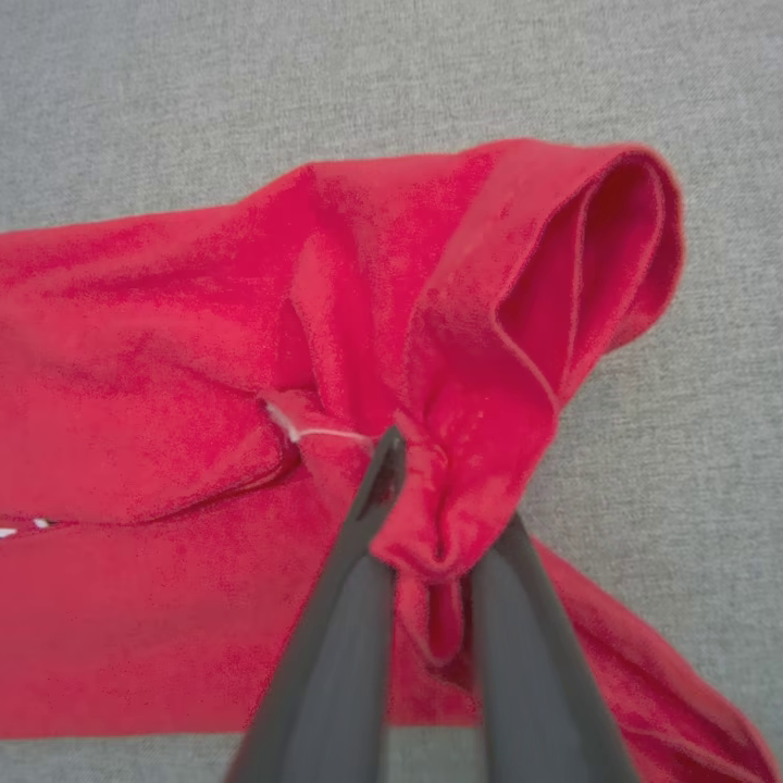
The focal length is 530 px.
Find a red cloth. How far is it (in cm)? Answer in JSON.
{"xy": [77, 376], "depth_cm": 15.2}
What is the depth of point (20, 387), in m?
0.156
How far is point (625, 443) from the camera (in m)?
0.133
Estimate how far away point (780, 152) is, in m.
0.143
